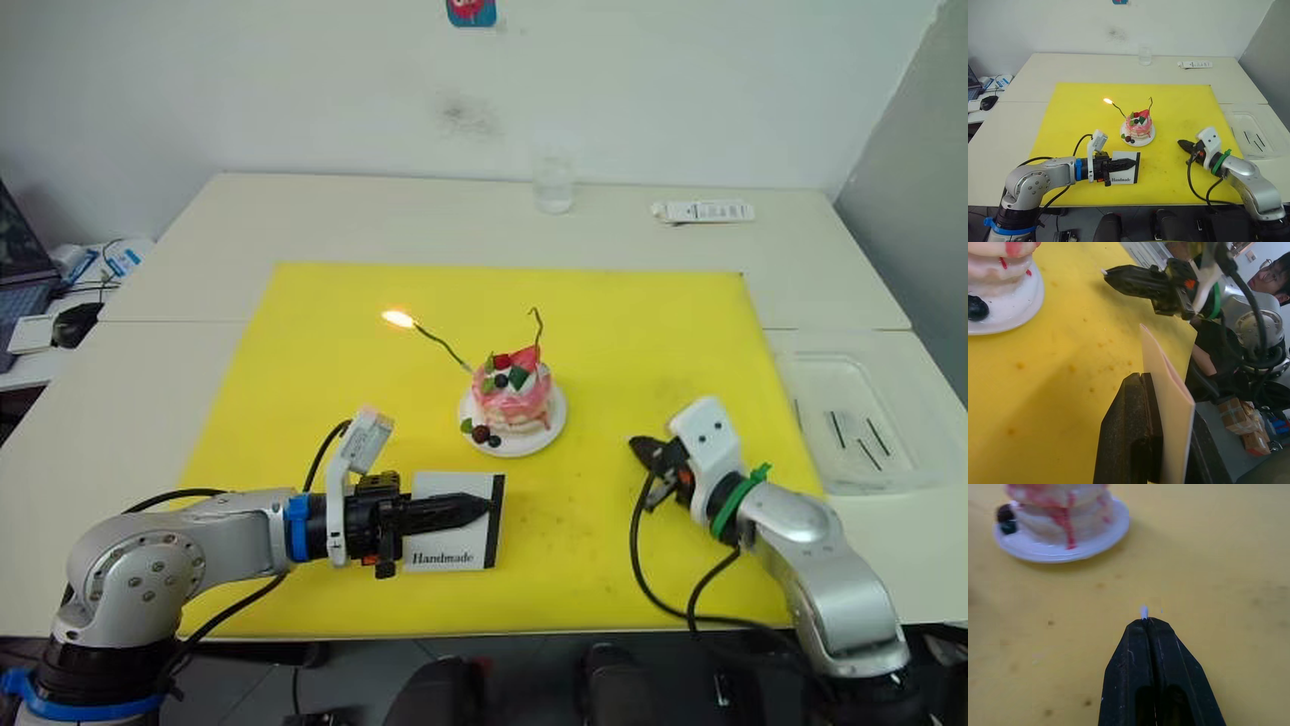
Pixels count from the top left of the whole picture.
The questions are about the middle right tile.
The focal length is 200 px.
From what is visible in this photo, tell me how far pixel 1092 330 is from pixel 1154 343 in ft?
0.350

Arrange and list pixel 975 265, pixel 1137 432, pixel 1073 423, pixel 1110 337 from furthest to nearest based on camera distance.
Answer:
pixel 1110 337 → pixel 1073 423 → pixel 975 265 → pixel 1137 432

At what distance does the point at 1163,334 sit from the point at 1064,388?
164 mm

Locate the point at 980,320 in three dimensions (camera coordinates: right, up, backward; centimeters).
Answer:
(-7.6, 2.0, -10.0)

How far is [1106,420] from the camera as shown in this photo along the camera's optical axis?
0.065 meters

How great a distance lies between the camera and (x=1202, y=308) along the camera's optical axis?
0.802 ft

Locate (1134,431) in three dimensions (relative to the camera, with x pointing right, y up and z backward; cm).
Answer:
(0.1, -2.1, -5.8)

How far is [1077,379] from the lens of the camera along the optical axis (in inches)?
5.33

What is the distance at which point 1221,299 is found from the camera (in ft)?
0.811

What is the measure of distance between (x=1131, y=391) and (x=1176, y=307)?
0.181 meters

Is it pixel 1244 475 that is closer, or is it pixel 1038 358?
pixel 1038 358

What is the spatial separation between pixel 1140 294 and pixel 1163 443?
195 mm

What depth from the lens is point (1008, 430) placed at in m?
0.092

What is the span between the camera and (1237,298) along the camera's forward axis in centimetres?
25.6

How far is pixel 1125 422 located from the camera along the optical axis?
0.060 meters

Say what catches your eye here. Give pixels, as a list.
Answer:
- person (1270, 272)

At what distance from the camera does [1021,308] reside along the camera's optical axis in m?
0.122

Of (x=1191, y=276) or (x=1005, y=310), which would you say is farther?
(x=1191, y=276)
